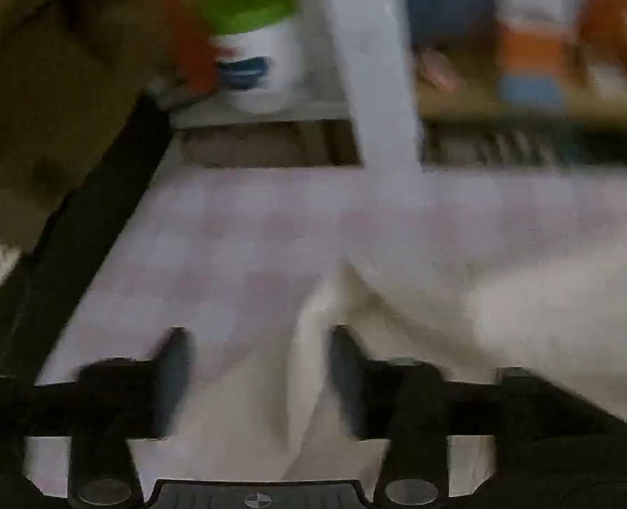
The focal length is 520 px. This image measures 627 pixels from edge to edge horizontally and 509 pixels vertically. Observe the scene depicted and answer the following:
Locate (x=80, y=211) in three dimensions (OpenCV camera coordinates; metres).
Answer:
(-0.155, -0.027, 0.325)

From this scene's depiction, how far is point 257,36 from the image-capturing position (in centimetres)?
37.8

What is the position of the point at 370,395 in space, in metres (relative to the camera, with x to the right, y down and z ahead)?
(0.012, 0.028, 0.101)

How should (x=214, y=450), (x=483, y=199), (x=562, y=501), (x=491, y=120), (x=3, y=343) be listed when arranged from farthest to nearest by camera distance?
(x=491, y=120)
(x=483, y=199)
(x=3, y=343)
(x=214, y=450)
(x=562, y=501)

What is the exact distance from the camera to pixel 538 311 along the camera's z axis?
0.856 feet

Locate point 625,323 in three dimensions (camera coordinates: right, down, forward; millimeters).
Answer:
(166, 39, 242)

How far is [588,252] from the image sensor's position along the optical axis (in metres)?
0.278

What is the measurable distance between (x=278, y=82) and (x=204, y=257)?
16.8 centimetres

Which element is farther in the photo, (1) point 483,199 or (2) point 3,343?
(1) point 483,199

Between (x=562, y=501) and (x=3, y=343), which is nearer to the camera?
(x=562, y=501)

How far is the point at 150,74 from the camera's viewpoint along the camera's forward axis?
0.995 ft

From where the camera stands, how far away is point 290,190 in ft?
1.201

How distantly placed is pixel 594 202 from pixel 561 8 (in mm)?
123

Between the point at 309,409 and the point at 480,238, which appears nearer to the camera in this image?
the point at 309,409

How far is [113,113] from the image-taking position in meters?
0.302

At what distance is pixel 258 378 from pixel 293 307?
4.8 cm

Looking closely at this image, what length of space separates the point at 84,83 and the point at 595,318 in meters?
0.324

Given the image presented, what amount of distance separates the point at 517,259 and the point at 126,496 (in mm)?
269

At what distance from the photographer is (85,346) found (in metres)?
0.302

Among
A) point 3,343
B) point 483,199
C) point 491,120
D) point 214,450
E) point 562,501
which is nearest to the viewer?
point 562,501

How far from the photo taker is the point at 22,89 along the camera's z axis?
0.267 metres

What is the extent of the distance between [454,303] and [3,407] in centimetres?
23.9

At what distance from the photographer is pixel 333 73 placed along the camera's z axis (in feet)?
1.346
